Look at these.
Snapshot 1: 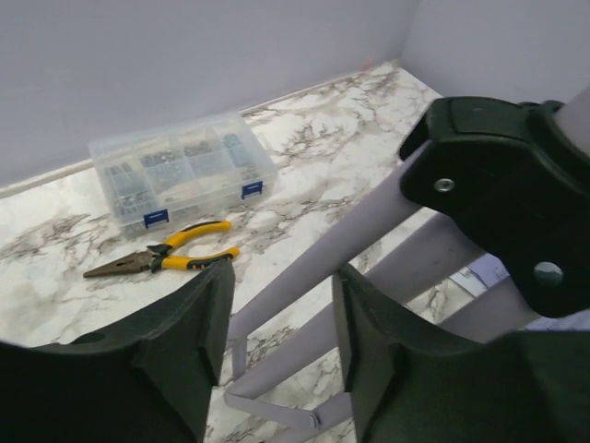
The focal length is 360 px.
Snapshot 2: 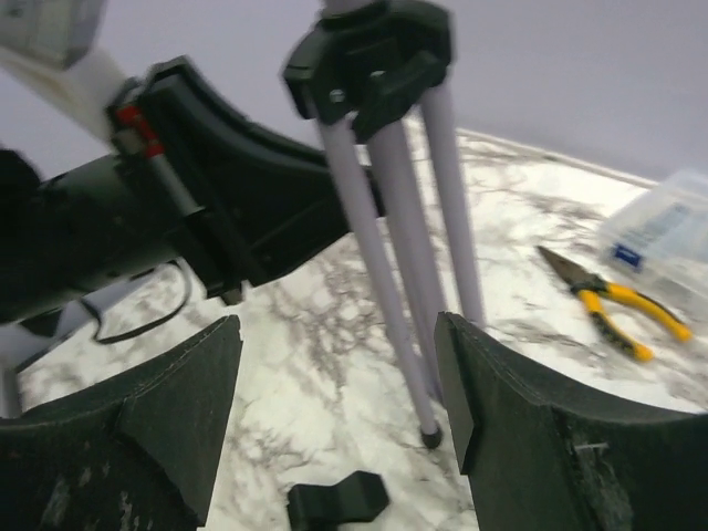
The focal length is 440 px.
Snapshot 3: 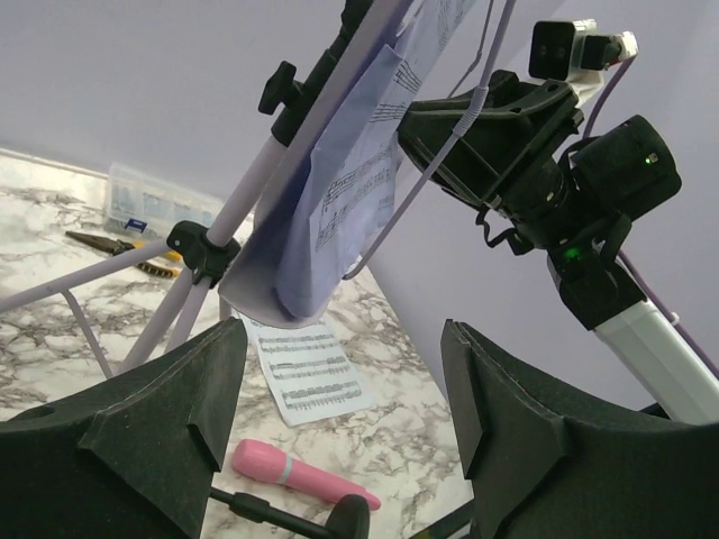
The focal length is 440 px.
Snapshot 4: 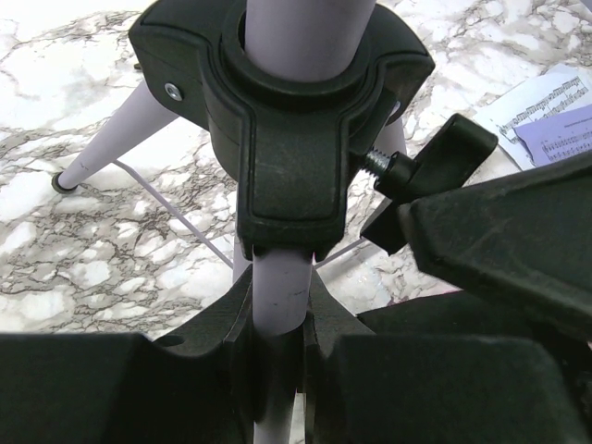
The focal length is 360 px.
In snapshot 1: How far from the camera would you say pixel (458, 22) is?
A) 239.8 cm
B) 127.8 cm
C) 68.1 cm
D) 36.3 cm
C

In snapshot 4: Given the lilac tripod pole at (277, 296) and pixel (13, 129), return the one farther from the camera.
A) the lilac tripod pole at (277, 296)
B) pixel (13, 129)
B

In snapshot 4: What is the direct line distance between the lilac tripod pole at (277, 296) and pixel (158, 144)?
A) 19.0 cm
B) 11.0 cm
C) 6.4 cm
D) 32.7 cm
D

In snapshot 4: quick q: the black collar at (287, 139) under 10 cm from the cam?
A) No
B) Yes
B

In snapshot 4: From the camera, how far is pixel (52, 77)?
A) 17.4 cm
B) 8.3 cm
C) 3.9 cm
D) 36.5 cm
D

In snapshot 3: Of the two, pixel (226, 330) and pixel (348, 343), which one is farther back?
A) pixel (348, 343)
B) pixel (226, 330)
A

